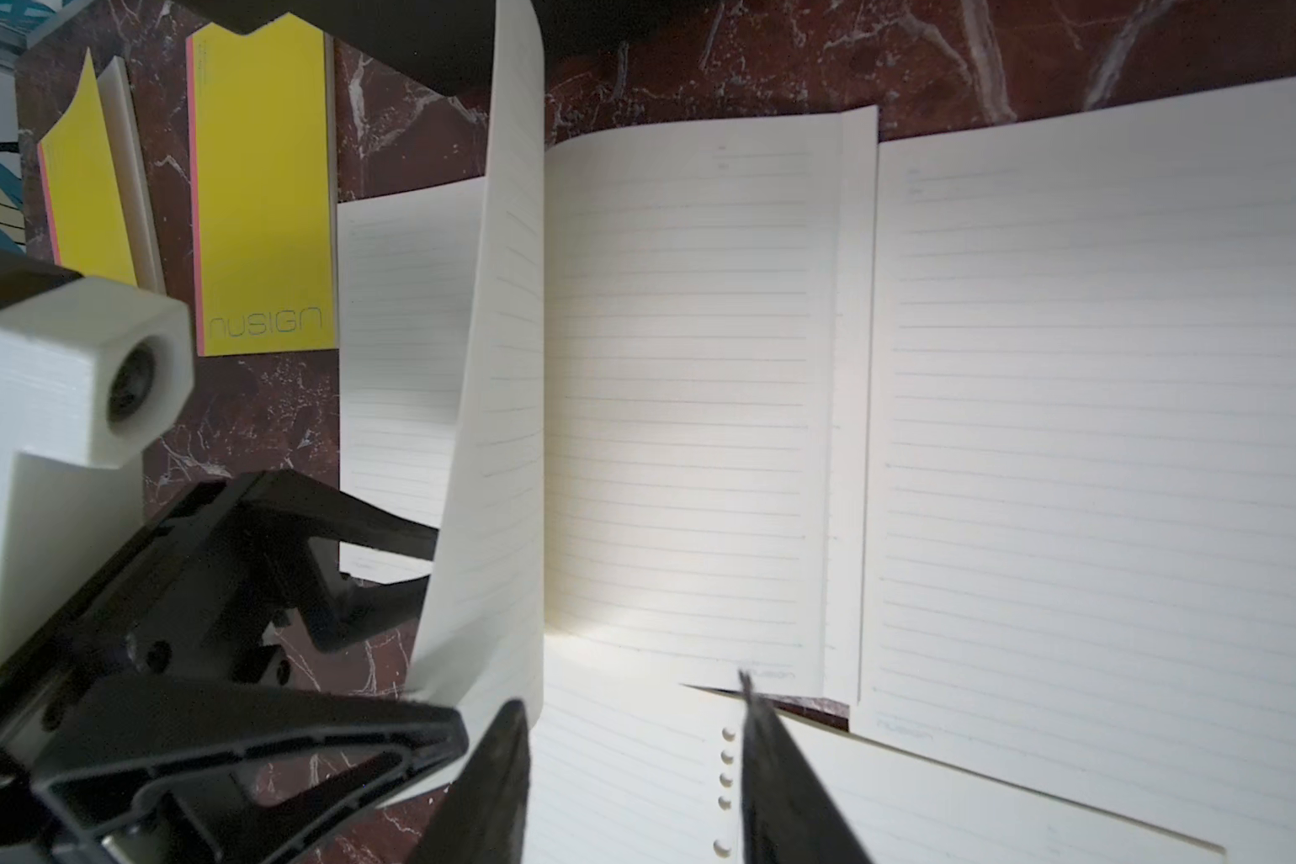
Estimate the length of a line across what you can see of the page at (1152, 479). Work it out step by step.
Actual span: about 21.3 cm
Opposite edges: (1152, 103), (1152, 822)
Span in the image = 822 - 103 = 719 px
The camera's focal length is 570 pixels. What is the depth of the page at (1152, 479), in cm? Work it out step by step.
Depth = focal length * actual span / span in the image = 570 * 21.3 / 719 = 16.9 cm
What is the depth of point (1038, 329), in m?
0.19
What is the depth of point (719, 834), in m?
0.25
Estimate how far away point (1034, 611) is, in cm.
19.4
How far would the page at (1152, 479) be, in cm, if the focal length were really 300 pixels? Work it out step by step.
Depth = focal length * actual span / span in the image = 300 * 21.3 / 719 = 8.9 cm
